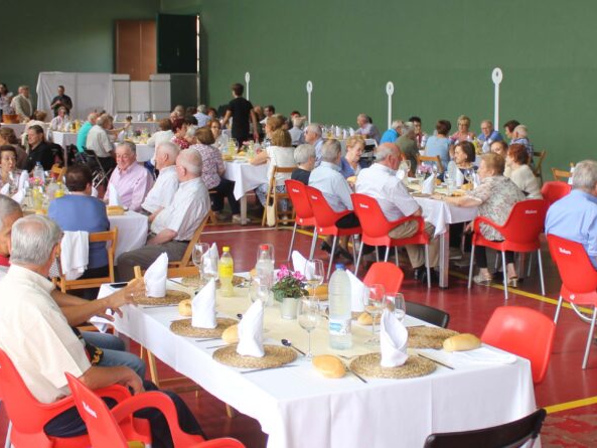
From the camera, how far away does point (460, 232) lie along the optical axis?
896 cm

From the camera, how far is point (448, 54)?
15850 millimetres

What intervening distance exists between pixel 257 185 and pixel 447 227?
152 inches

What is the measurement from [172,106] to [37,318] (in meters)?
21.8

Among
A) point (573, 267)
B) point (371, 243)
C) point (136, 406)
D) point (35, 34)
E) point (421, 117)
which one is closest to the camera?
point (136, 406)

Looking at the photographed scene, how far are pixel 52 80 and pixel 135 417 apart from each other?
2069cm

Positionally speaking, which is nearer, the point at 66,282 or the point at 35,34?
the point at 66,282

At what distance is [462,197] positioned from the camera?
7.48 m

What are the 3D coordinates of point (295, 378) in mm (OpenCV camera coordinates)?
(-10, 506, 3082)

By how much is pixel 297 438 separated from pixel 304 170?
21.0 feet

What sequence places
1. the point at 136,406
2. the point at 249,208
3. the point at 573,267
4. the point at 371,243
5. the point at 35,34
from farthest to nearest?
1. the point at 35,34
2. the point at 249,208
3. the point at 371,243
4. the point at 573,267
5. the point at 136,406

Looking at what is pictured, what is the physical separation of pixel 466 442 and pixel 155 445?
1.25 metres

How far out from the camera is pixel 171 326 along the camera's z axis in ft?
12.2

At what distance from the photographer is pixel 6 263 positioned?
4398mm

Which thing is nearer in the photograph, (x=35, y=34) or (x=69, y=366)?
(x=69, y=366)

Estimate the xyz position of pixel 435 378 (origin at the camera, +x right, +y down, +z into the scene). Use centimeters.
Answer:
(45, 51, 306)

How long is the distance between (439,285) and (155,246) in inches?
98.8

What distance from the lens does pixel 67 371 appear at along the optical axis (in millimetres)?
3263

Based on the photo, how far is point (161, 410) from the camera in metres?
3.17

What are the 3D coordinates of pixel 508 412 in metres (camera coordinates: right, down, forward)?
(0.73, 0.65, 3.23)

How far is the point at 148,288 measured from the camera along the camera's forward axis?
4235 millimetres

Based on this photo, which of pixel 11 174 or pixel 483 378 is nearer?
pixel 483 378

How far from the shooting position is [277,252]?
9.42m
